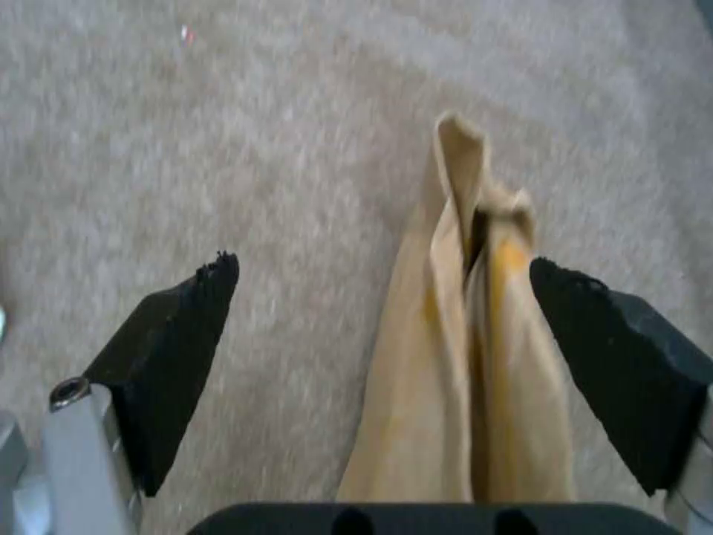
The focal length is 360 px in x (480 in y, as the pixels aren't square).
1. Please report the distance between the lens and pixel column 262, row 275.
Estimated at 20.2 centimeters.
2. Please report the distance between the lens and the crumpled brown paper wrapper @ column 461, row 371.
Estimated at 15.0 centimeters.
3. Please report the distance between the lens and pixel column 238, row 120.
Estimated at 24.4 centimeters.
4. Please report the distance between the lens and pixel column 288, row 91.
Estimated at 26.6 centimeters.
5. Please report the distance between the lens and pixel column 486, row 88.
Estimated at 32.2 centimeters.
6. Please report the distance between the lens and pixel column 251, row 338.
Estimated at 18.6 centimeters.
